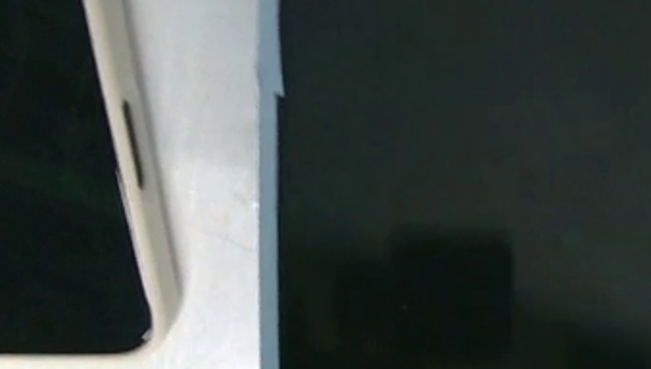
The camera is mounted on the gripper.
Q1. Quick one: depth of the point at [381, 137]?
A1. ~13.0 cm

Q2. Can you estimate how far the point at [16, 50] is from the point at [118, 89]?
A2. ~2.0 cm

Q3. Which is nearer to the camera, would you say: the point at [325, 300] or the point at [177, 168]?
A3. the point at [325, 300]

